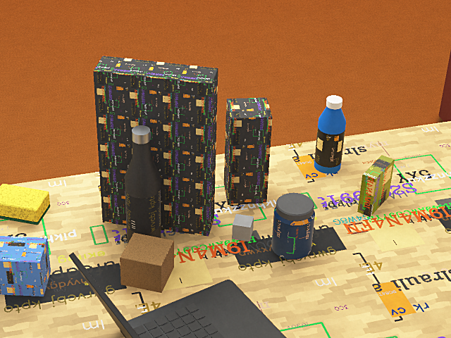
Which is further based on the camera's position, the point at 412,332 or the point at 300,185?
the point at 300,185

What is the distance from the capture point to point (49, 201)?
1.71m

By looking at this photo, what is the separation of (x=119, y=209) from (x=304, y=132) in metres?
1.89

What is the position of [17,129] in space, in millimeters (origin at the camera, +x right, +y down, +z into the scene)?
(-767, -147, 3431)

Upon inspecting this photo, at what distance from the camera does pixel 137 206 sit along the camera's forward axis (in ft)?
5.12

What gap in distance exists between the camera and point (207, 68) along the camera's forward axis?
1.52m

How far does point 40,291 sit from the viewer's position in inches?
59.40

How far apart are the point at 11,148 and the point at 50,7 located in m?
1.18

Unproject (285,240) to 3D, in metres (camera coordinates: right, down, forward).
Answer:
(0.101, 0.122, 1.581)

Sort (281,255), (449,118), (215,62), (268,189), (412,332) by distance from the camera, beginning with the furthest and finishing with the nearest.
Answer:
(215,62)
(449,118)
(268,189)
(281,255)
(412,332)

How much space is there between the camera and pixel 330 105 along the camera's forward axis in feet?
5.75

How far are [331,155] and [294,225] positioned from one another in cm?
28.6

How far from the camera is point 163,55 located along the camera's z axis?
3.94 metres

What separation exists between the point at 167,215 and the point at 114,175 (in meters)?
0.12

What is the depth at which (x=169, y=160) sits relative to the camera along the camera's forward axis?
1.57 m

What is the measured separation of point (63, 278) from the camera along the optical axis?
1553 mm

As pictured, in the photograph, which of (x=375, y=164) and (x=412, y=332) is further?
(x=375, y=164)
